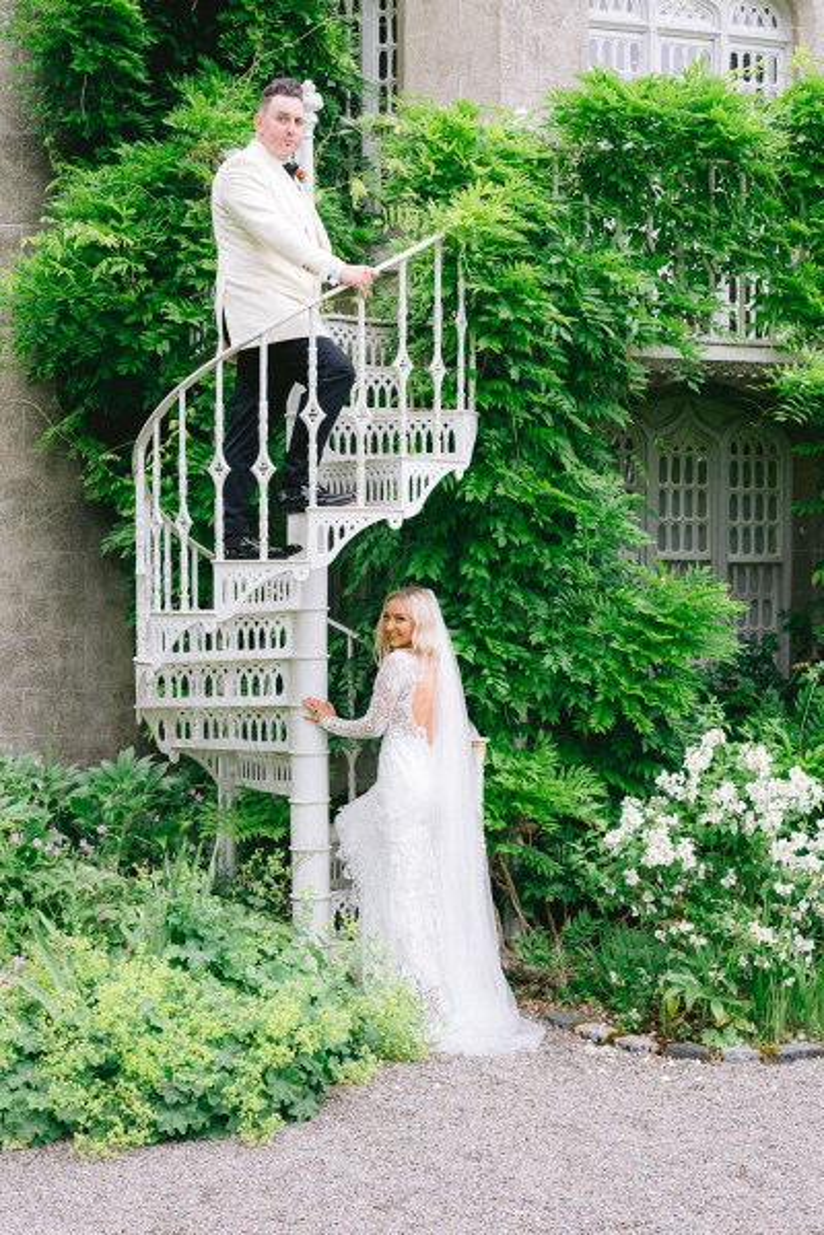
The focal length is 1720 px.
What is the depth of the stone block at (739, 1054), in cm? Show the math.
Edge pixels: (721, 1055), (761, 1054)
Real size ≈ 17.4 cm
Size in the image = √((761 - 721)² + (1055 - 1054)²) = 40 px
Depth = focal length × real size / size in the image = 1720 × 17.4 / 40 = 748.2 cm
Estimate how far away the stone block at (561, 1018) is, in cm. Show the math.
Edge pixels: (543, 1015), (578, 1021)
Real size ≈ 17.1 cm
Size in the image = √((578 - 543)² + (1021 - 1015)²) = 36 px
Depth = focal length × real size / size in the image = 1720 × 17.1 / 36 = 817.0 cm
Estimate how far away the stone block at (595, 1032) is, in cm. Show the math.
Edge pixels: (573, 1030), (616, 1035)
Real size ≈ 19.8 cm
Size in the image = √((616 - 573)² + (1035 - 1030)²) = 43 px
Depth = focal length × real size / size in the image = 1720 × 19.8 / 43 = 792.0 cm
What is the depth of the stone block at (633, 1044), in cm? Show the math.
Edge pixels: (611, 1043), (660, 1045)
Real size ≈ 21.8 cm
Size in the image = √((660 - 611)² + (1045 - 1043)²) = 49 px
Depth = focal length × real size / size in the image = 1720 × 21.8 / 49 = 765.2 cm
